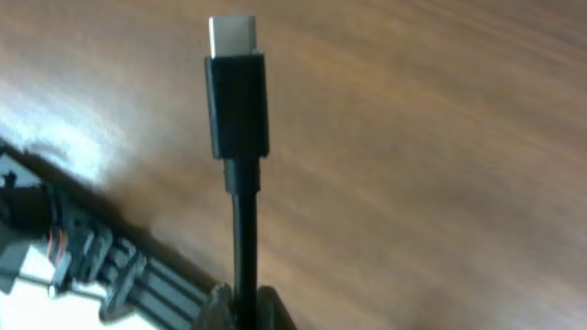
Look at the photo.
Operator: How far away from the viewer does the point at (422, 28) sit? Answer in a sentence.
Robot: The camera's distance to the point at (422, 28) comes out to 39.1 centimeters.
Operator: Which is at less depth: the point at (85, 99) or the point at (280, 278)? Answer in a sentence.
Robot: Between the point at (85, 99) and the point at (280, 278), the one more in the foreground is the point at (280, 278).
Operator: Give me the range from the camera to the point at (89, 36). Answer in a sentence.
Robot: The depth of the point at (89, 36) is 48.3 centimeters.
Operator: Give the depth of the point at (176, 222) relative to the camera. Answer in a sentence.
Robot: The point at (176, 222) is at a depth of 44.2 centimeters.
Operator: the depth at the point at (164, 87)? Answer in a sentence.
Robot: The point at (164, 87) appears at a camera distance of 45.4 centimeters.
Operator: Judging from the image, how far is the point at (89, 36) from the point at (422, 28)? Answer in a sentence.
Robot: The straight-line distance between the point at (89, 36) and the point at (422, 28) is 36.7 centimeters.
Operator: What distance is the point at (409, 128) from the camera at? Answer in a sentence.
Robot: From the look of it, the point at (409, 128) is 39.0 centimeters from the camera.
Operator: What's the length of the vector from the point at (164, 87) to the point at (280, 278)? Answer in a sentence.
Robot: As the crow flies, the point at (164, 87) to the point at (280, 278) is 23.3 centimeters.
